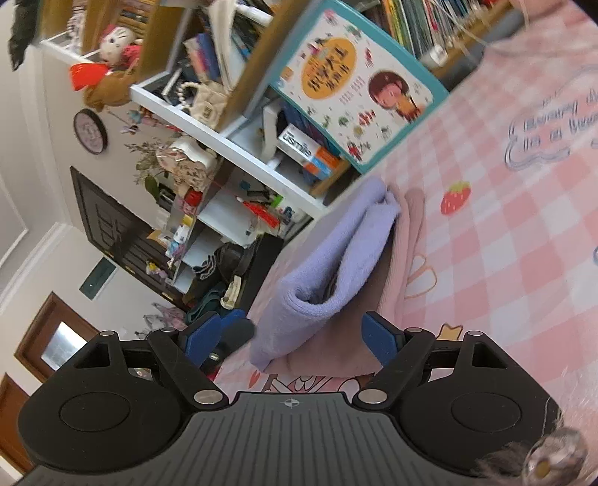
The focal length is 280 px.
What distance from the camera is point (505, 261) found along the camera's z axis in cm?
13.6

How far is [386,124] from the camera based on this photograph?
0.444 metres

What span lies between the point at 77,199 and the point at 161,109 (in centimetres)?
190.7

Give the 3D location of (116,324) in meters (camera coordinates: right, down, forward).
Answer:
(-1.677, 0.723, 2.262)

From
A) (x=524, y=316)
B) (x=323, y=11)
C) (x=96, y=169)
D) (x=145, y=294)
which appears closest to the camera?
(x=524, y=316)

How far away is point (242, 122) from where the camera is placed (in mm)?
673

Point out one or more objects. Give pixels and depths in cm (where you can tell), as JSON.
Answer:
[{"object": "pink garment", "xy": [406, 254]}, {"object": "folded lavender garment", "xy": [333, 262]}, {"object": "pink checked counter", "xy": [523, 262], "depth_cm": 12.1}]

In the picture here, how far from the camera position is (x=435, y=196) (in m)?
0.255

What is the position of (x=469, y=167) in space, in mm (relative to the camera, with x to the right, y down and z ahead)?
(173, -79, 222)

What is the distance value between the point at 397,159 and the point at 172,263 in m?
1.156

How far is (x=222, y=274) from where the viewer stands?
2.805 ft

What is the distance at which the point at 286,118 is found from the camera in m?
0.613

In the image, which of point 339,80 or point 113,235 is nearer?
point 339,80

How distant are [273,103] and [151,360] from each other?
0.626m

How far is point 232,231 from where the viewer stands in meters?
1.016

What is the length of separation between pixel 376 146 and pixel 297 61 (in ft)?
0.756

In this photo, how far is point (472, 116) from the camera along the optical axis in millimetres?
256

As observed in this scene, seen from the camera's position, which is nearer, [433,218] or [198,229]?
[433,218]
